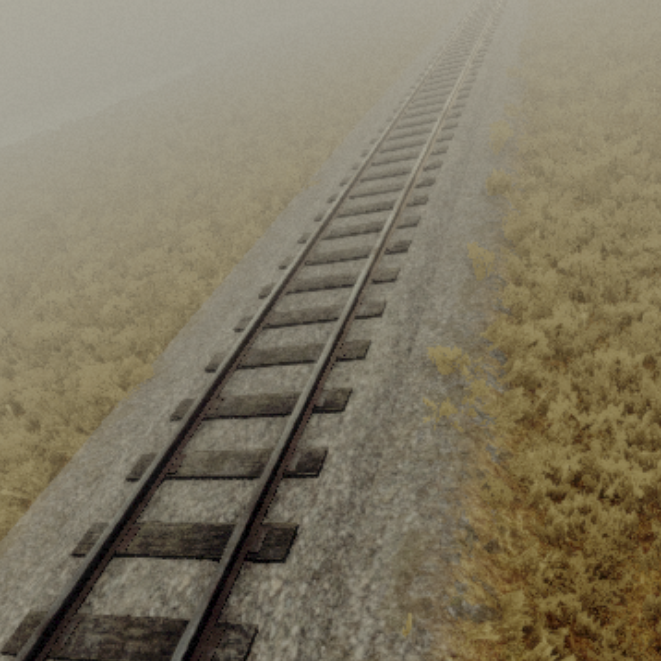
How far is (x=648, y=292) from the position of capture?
7.90 metres

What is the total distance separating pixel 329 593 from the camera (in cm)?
509

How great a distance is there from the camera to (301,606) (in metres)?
4.98

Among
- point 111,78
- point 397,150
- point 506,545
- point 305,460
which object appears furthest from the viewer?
point 111,78

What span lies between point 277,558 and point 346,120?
1928 cm

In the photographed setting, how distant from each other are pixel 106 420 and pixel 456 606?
20.3 feet

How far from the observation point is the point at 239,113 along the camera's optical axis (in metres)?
29.2

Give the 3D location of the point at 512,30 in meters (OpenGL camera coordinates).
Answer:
(8.76, 14.02, -28.79)

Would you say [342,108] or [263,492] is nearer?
[263,492]

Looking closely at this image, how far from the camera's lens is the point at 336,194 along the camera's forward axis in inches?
560

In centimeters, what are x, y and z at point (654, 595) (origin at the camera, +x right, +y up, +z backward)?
(271, -221, -448)

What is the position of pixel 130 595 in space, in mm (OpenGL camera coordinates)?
(-1901, -2569, -5675)

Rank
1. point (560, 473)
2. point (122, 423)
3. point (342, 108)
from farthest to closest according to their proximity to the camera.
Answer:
1. point (342, 108)
2. point (122, 423)
3. point (560, 473)

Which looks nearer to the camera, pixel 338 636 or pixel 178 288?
pixel 338 636

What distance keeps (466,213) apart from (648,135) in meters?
4.96

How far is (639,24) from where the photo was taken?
23.1 metres

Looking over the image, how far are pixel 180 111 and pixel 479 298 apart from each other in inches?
1229

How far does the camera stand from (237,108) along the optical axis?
30.8 meters

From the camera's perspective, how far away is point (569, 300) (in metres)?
8.37

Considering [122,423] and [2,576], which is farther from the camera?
[122,423]
